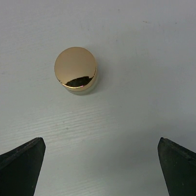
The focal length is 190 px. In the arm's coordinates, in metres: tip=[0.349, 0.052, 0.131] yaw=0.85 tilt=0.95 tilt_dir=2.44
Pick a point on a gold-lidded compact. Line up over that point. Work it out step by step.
Gold-lidded compact: at (76, 69)
Spot straight below the gripper: (104, 138)
Error right in the image ~ -0.033 m
Error up in the image ~ 0.086 m
Image right, in the arm's axes = (cos(yaw), sin(yaw)) = (cos(0.85), sin(0.85)) = (0.660, 0.751)
Image up, in the arm's axes = (-sin(yaw), cos(yaw)) = (-0.751, 0.660)
Move = error right * image right + error up * image up = -0.033 * (0.660, 0.751) + 0.086 * (-0.751, 0.660) = (-0.086, 0.032) m
Target = tip + move = (0.349, 0.052) + (-0.086, 0.032) = (0.263, 0.084) m
Distance to move = sqrt((-0.086)**2 + 0.032**2) = 0.092 m
Lined up already (within 0.02 m)? 0.092 >= 0.02, so no
